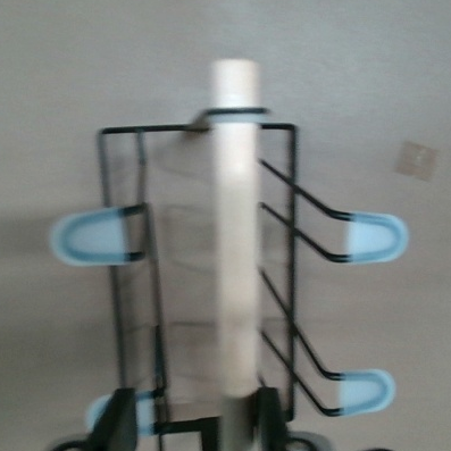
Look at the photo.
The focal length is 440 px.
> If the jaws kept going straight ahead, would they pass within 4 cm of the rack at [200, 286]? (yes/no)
Yes
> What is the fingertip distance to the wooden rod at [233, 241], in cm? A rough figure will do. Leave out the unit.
7
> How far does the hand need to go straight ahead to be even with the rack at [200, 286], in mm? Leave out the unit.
164
